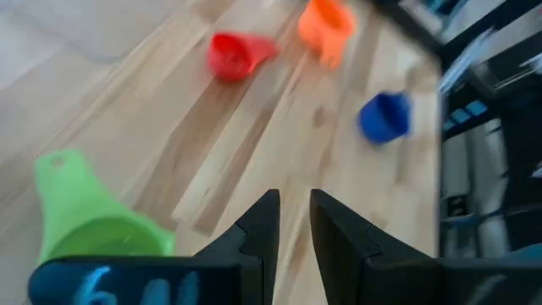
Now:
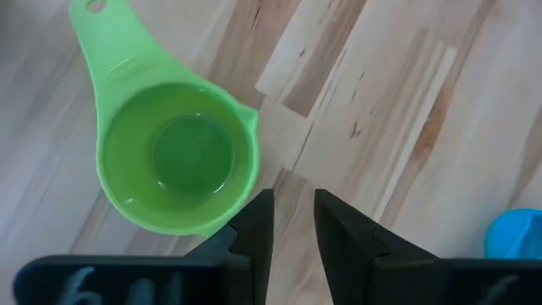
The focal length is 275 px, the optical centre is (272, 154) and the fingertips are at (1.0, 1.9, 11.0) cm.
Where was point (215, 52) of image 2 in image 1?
[141, 191]
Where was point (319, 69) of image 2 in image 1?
[219, 201]
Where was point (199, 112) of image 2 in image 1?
[126, 239]
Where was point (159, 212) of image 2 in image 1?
out of view
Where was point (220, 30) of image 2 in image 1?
[147, 176]
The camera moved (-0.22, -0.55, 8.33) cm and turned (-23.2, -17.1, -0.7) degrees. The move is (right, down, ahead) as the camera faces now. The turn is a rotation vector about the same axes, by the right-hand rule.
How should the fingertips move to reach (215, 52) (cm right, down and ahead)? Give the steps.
In image 1: (141, 191)
Lens distortion: small, but the parallax is too slight for a reliable depth
Depth by eye ≈ 19.0 cm
Right of the camera = (x − centre x) × depth / focal length = (215 − 272) × 19.0 / 275 = -3.9 cm
Down from the camera = (y − centre y) × depth / focal length = (52 − 154) × 19.0 / 275 = -7.0 cm
From the fingertips = (right, down, depth) − fingertips = (-3.9, -7.0, 19.0) − (1.0, 1.9, 11.0) = (-4.9, -8.9, 8.0) cm
Between the fingers? no
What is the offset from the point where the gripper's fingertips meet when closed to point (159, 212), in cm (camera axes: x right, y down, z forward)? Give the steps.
In image 1: out of view, so can't triangulate
Depth by eye ≈ 15.2 cm
Right of the camera = (x − centre x) × depth / focal length = (159 − 272) × 15.2 / 275 = -6.2 cm
Down from the camera = (y − centre y) × depth / focal length = (212 − 154) × 15.2 / 275 = 3.2 cm
From the fingertips = (right, down, depth) − fingertips = (-6.2, 3.2, 15.2) − (1.0, 1.9, 11.0) = (-7.2, 1.3, 4.2) cm
Between the fingers? no
